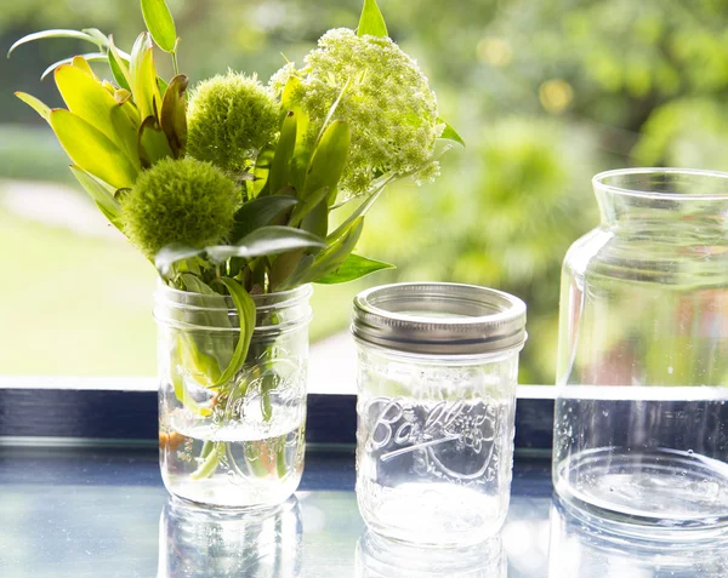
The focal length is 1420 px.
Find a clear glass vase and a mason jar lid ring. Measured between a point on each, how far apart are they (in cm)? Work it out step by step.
Clear glass vase: at (648, 354), depth ≈ 79.9 cm
Mason jar lid ring: at (439, 319), depth ≈ 73.8 cm
Difference across the image ≈ 12.3 cm
Depth difference = 79.9 - 73.8 = 6.1 cm
Distance = sqrt(difference across the image^2 + depth difference^2) = sqrt(12.3^2 + 6.1^2) = 13.7 cm
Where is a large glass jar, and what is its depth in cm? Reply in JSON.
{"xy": [437, 410], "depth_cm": 76.6}
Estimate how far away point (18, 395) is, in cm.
88.8
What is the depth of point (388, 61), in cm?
71.2
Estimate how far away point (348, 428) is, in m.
0.90
